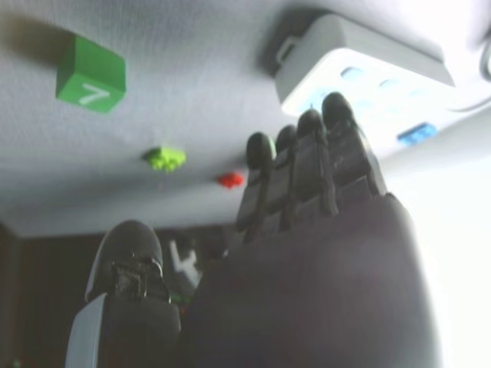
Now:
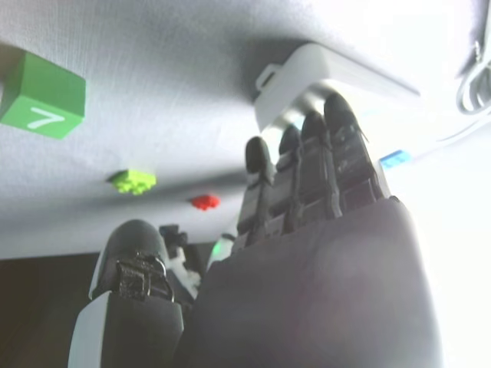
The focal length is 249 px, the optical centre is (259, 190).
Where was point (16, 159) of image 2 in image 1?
[65, 136]
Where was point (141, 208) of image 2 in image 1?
[172, 185]
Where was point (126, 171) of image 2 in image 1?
[159, 148]
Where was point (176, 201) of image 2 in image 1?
[203, 179]
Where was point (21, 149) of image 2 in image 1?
[70, 127]
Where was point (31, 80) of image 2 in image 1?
[81, 59]
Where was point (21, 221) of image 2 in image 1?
[68, 197]
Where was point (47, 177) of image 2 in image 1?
[91, 154]
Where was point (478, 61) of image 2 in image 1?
out of view
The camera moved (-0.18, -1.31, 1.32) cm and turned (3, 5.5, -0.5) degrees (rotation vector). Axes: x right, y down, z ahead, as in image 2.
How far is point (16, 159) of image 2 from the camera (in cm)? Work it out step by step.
In image 1: (65, 136)
Lens distortion: small
With the camera's turn undone = (65, 136) rotated by (-3, -5.5, 0.5) degrees = (26, 144)
Shift in y = 144 - 159 = -15 px
Pixels from centre = 144 - 190 = -46 px
Depth = (focal length * move down - pixels from centre * move ahead) / shift = (249 * (-1.31) - (-46) * 1.32) / (-15) = (-326.19 - (-60.72)) / (-15) = -265.47 / (-15) = 17.7 cm
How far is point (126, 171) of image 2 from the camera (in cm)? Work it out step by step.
In image 1: (159, 148)
Lens distortion: small
With the camera's turn undone = (159, 148) rotated by (-3, -5.5, 0.5) degrees = (131, 159)
Shift in y = 159 - 171 = -12 px
Pixels from centre = 159 - 190 = -31 px
Depth = (focal length * move down - pixels from centre * move ahead) / shift = (249 * (-1.31) - (-31) * 1.32) / (-12) = (-326.19 - (-40.92)) / (-12) = -285.27 / (-12) = 23.8 cm
